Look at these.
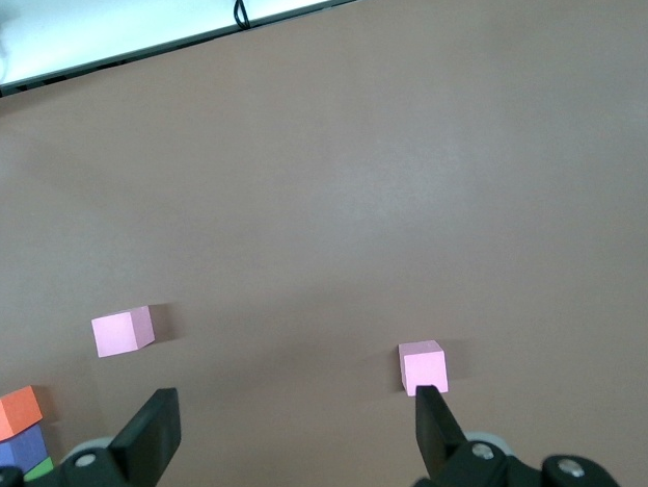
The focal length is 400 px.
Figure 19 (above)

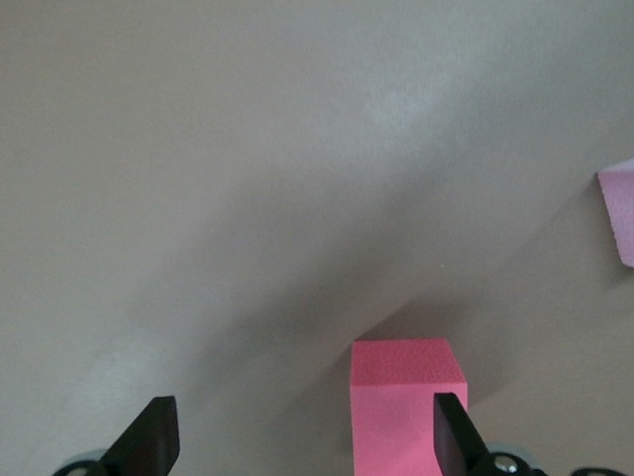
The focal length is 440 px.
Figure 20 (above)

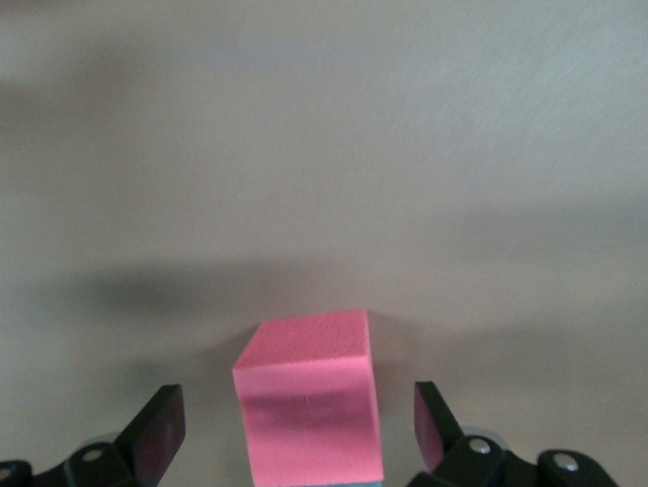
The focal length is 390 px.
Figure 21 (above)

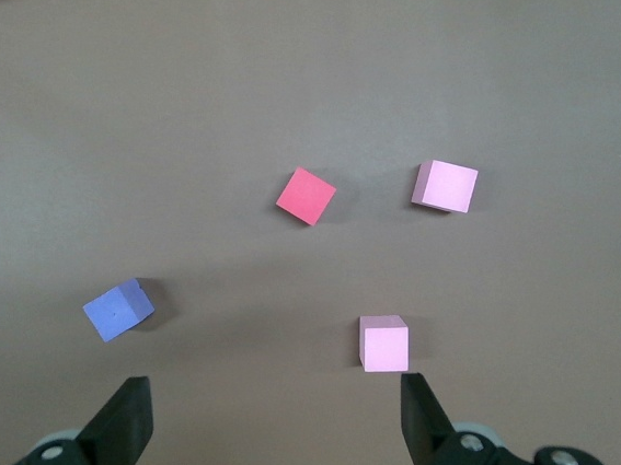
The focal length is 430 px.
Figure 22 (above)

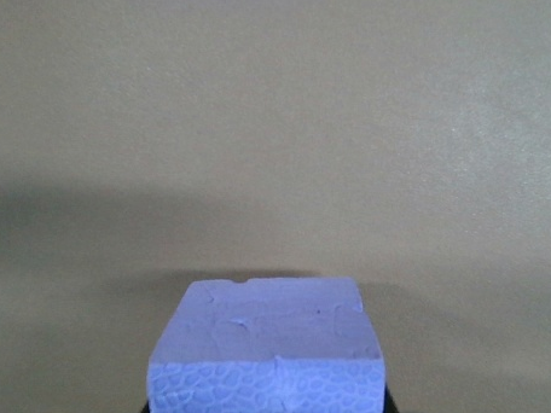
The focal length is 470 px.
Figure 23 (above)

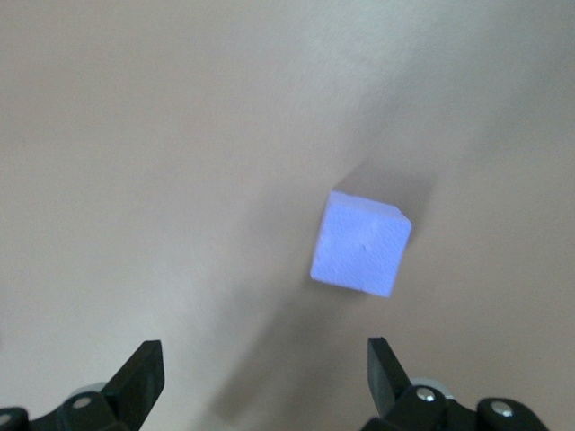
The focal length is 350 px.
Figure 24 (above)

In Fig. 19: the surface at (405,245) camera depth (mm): 643
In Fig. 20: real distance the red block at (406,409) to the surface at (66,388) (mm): 237
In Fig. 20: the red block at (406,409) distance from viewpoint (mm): 211
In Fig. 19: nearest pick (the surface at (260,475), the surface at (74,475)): surface at (74,475)
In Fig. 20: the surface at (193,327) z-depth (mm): 288
